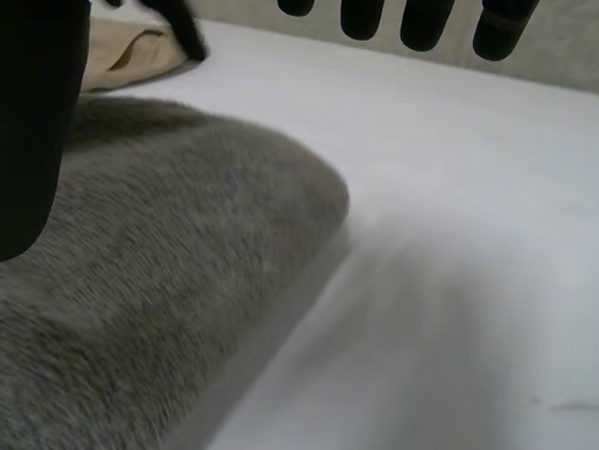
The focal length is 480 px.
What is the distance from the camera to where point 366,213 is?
28.8 centimetres

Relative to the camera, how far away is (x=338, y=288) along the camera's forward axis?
22.8 centimetres

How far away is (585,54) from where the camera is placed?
567 millimetres

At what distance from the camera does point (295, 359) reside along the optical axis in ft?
0.622

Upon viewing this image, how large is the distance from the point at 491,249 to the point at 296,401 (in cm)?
14.8

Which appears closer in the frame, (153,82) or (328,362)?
(328,362)

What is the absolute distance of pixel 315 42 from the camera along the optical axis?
0.743 meters

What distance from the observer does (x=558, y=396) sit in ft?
0.607

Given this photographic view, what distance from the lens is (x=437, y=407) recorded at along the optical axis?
17.7 cm

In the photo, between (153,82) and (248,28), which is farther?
(248,28)

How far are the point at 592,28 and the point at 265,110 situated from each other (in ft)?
1.336

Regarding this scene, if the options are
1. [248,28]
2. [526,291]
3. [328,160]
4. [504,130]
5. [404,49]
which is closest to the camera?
[526,291]

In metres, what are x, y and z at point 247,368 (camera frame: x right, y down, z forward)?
(-0.020, 0.055, 0.184)

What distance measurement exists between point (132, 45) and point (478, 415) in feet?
1.537

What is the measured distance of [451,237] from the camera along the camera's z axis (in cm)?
27.2

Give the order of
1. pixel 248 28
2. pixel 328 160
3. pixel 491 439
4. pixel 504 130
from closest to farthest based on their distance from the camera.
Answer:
pixel 491 439, pixel 328 160, pixel 504 130, pixel 248 28

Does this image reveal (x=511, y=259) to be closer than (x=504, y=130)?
Yes

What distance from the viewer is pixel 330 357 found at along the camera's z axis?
0.192m

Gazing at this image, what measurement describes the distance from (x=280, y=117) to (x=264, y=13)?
1.551 feet

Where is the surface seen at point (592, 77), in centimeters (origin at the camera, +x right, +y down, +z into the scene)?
(34.9, -17.6, 57.3)

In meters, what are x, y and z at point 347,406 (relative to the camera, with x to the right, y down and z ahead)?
(0.017, 0.065, 0.174)

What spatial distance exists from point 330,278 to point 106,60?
374mm

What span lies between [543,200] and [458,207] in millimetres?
62
